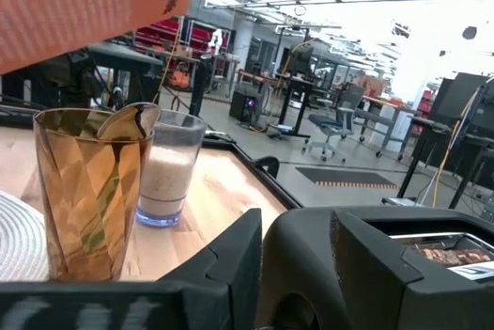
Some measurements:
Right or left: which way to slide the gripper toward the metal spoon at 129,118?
Left.
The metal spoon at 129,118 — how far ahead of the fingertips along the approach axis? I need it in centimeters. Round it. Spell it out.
Sixteen centimetres.
